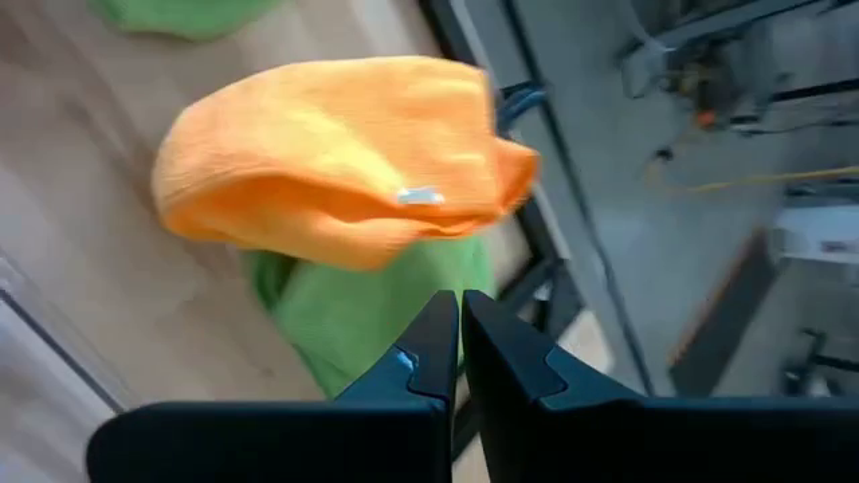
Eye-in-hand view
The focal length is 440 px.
Am I, at my fingertips, closer than 400 millimetres to the lime green microfiber towel @ (212, 19)? Reply YES or NO.

YES.

Sideways adjustment for the orange towel @ (338, 160) (mm)?

55 left

How much further along its pointing direction must the tool tip go to reach the level of the orange towel @ (338, 160) (mm)? Leave out the unit.

125

What up/down adjustment of the end effector, in its own frame, centers it on the orange towel @ (338, 160) (mm)?

16 up

